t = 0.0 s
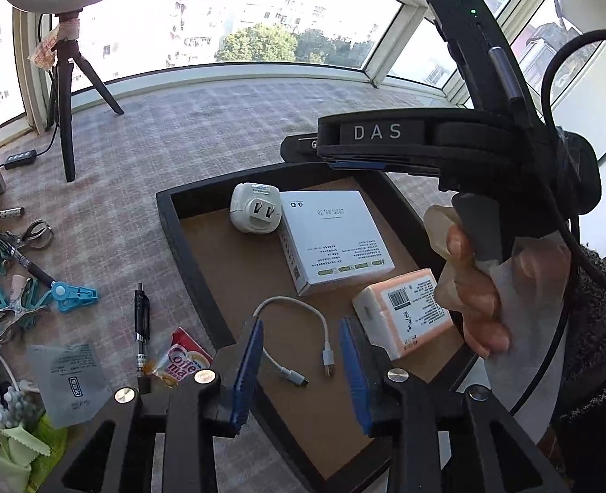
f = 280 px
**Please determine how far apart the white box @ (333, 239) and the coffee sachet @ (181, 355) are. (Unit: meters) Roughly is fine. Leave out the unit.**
0.20

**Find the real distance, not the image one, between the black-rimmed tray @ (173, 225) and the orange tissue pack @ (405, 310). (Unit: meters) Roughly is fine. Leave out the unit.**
0.26

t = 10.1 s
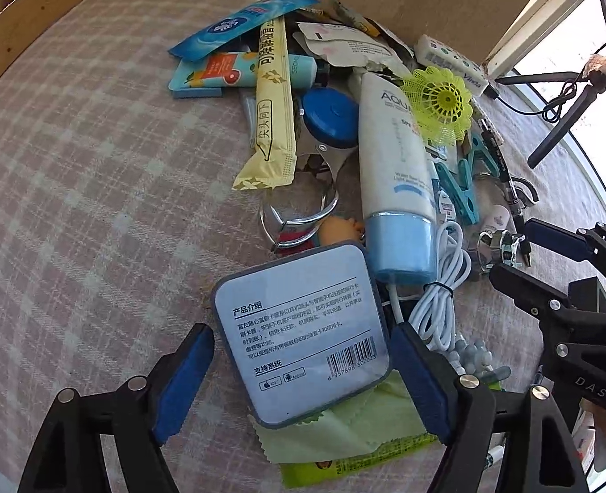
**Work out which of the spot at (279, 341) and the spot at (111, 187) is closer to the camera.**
spot at (279, 341)

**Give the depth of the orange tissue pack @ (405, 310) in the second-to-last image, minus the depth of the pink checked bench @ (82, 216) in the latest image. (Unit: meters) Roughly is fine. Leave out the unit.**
0.15

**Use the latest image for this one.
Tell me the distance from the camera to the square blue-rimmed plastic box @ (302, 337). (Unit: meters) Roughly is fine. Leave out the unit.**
0.10

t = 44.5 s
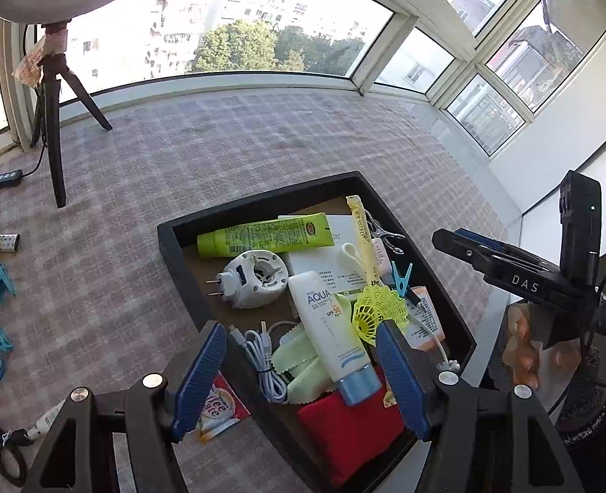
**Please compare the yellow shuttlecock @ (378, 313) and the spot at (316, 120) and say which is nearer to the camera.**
yellow shuttlecock @ (378, 313)

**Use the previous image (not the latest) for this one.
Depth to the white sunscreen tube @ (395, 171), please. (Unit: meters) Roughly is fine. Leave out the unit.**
0.13

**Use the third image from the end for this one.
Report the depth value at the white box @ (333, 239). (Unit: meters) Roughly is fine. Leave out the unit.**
0.31

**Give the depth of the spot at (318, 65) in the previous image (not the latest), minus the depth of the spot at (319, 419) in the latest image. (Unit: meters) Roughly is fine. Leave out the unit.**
-0.07

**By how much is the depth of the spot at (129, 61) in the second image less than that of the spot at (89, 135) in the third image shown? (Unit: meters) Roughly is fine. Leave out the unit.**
0.15

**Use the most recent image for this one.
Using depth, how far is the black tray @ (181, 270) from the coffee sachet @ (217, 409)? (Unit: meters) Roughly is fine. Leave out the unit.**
0.14

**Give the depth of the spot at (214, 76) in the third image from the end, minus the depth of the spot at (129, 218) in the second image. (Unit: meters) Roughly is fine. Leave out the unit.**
0.33

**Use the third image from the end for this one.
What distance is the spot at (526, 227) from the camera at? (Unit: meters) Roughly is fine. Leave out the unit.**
0.09

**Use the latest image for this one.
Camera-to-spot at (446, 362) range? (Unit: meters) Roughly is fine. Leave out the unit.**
0.31

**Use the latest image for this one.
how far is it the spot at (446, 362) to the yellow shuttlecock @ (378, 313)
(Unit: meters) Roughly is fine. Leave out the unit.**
0.17

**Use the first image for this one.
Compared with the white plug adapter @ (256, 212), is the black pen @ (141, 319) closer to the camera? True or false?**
true

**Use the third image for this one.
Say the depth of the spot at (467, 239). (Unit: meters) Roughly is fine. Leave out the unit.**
0.20

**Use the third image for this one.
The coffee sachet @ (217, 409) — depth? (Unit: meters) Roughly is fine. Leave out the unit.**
0.23

